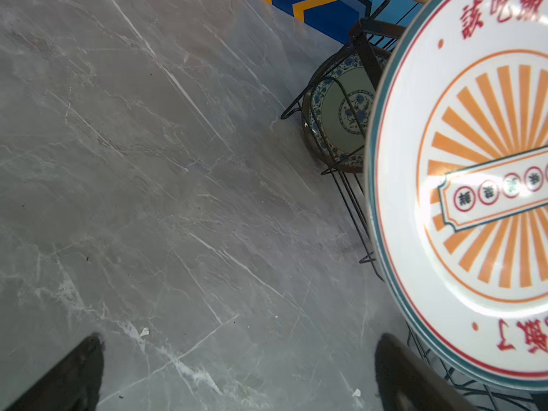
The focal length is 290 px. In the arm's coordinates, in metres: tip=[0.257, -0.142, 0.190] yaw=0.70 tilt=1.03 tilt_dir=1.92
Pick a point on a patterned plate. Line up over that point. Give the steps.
Patterned plate: at (514, 116)
Where the gripper would land: (127, 350)
Offset right in the image ≈ 0.116 m
Offset up in the image ≈ 0.092 m
Image right, in the arm's axes = (cos(yaw), sin(yaw)) = (cos(0.70), sin(0.70)) = (0.765, 0.644)
Image up, in the arm's axes = (-sin(yaw), cos(yaw)) = (-0.644, 0.765)
Move = offset right * image right + offset up * image up = 0.116 * (0.765, 0.644) + 0.092 * (-0.644, 0.765) = (0.029, 0.145) m
New position = tip + move = (0.257, -0.142) + (0.029, 0.145) = (0.286, 0.003) m
Distance to move = sqrt(0.029^2 + 0.145^2) = 0.148 m
Lined up already (within 0.02 m)? 0.148 >= 0.02, so no
